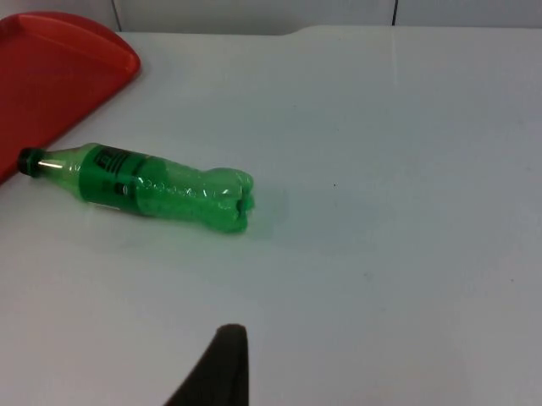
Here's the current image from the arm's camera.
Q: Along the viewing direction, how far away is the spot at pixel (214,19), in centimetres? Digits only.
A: 74.1
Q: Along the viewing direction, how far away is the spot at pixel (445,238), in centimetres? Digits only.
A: 47.8
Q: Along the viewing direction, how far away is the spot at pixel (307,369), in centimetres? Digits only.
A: 40.1
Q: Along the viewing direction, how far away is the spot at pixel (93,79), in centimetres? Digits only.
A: 65.7
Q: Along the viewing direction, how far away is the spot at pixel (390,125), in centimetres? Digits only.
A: 58.5
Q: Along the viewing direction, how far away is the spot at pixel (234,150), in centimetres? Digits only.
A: 56.8
